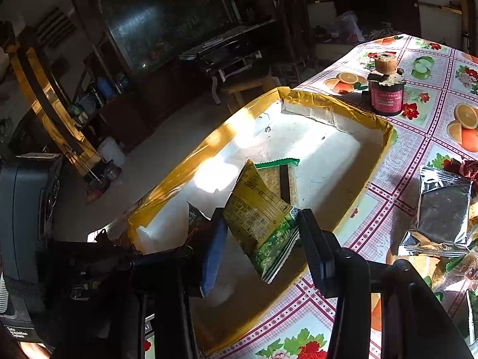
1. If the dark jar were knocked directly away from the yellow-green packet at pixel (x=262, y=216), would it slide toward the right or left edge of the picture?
Right.
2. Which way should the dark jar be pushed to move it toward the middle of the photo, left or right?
Left.
